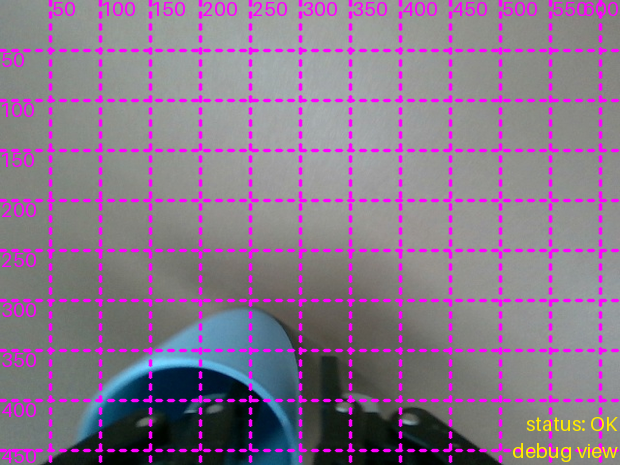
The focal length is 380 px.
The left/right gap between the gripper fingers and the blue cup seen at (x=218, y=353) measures 2.5cm left.
